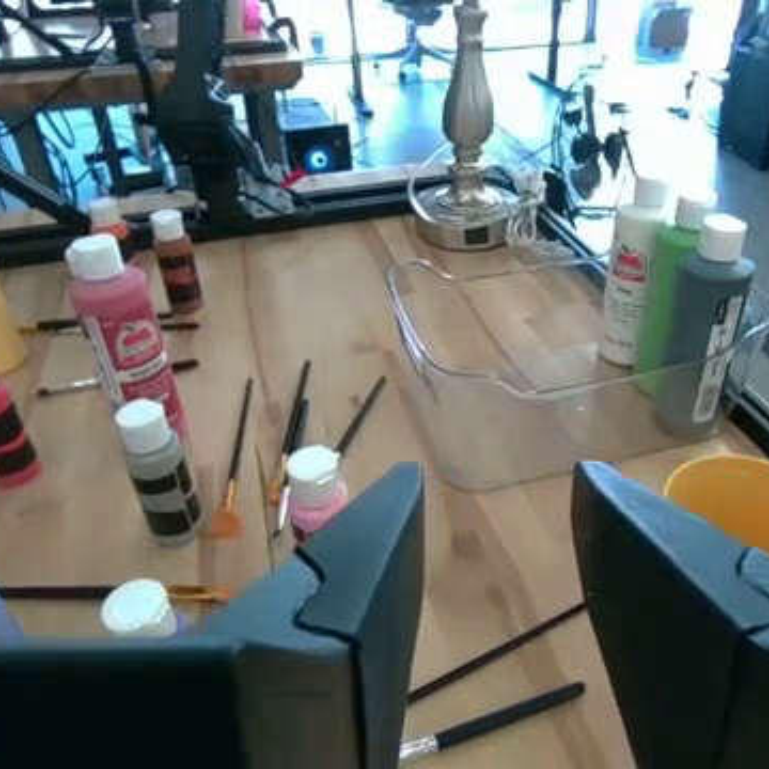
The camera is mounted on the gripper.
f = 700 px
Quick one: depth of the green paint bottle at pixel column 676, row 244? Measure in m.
0.486 m

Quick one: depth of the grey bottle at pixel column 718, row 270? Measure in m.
0.451 m

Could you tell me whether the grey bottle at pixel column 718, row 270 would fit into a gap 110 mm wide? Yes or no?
yes

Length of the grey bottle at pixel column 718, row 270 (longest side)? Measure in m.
0.163 m

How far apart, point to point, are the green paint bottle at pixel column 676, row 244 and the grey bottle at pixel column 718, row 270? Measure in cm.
4.6 cm

